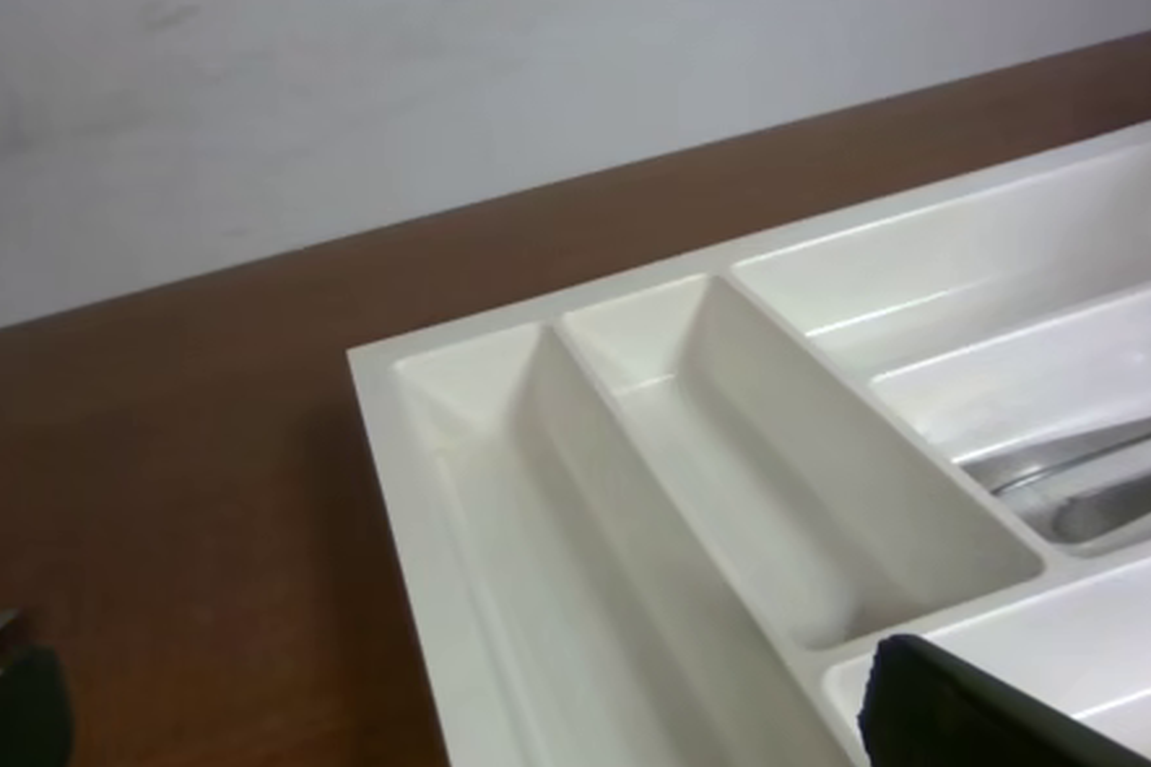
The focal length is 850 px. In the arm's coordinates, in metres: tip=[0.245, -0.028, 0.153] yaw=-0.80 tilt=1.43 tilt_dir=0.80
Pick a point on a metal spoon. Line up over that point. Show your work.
Metal spoon: at (1017, 466)
Going straight down, the gripper lands: below the picture
Error right in the picture ≈ 0.183 m
Error up in the picture ≈ 0.187 m
Picture right, in the arm's axes = (cos(yaw), sin(yaw)) = (cos(-0.80), sin(-0.80)) = (0.697, -0.717)
Picture up, in the arm's axes = (-sin(yaw), cos(yaw)) = (0.717, 0.697)
Move = error right × picture right + error up × picture up = 0.183 × (0.697, -0.717) + 0.187 × (0.717, 0.697) = (0.262, -0.001) m
Goal = tip + move = (0.245, -0.028) + (0.262, -0.001) = (0.507, -0.029) m
Distance to move = √(0.262² + (-0.001)²) = 0.262 m
Lined up before the move (within 0.02 m)? 0.262 ≥ 0.02, so no
